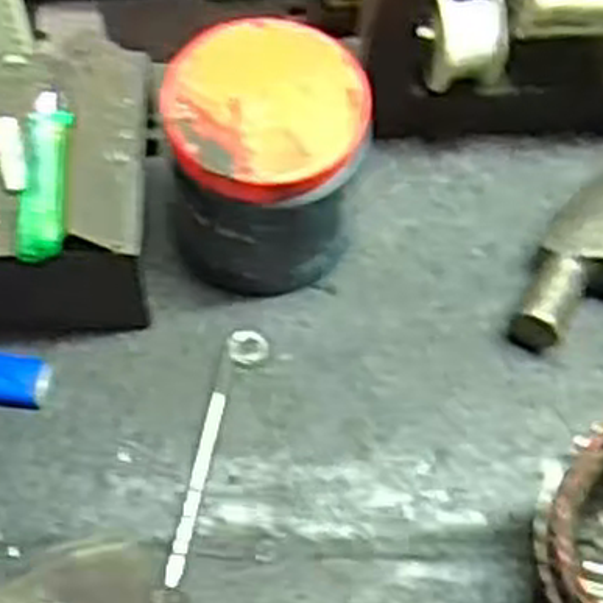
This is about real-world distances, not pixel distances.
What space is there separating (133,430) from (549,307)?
0.697 feet

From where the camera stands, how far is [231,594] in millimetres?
519

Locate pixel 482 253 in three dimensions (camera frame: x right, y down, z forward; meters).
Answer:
(0.096, -0.025, 0.617)

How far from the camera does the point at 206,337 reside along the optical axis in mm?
578

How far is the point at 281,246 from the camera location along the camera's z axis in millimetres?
577

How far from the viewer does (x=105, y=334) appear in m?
0.584

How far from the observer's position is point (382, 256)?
2.021 feet

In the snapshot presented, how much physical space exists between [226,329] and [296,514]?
10.4 centimetres

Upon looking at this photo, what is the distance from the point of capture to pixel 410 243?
0.620 m

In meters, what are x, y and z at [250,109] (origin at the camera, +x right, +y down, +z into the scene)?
(-0.023, -0.085, 0.524)

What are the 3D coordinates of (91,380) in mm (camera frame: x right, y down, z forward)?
(-105, 40, 568)

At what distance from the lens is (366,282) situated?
23.90 inches

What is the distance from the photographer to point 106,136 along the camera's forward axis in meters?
0.541

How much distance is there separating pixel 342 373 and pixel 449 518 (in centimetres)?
9.1

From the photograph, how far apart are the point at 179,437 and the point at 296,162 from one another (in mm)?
144

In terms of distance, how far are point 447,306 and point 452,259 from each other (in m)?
0.035

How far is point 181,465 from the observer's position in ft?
1.790

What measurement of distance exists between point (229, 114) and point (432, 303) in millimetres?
148
